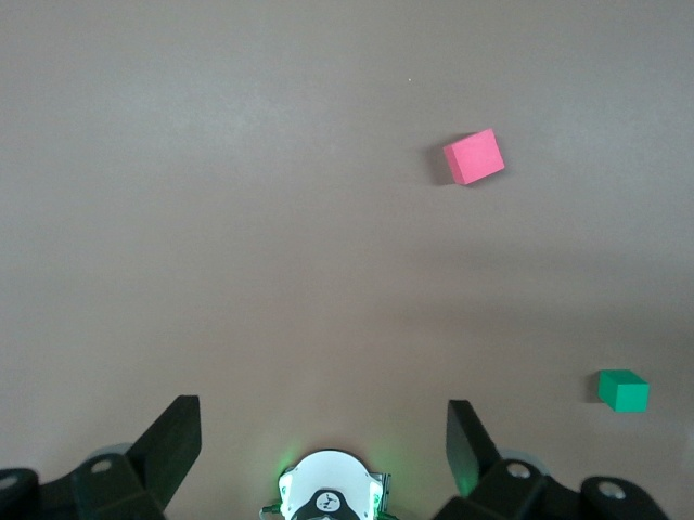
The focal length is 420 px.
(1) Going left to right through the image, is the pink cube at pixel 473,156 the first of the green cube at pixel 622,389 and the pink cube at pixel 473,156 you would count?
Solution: Yes.
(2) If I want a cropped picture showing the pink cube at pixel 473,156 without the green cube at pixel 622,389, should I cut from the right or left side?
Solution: Right.
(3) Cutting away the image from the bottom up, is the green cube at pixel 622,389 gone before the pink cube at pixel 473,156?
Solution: Yes.
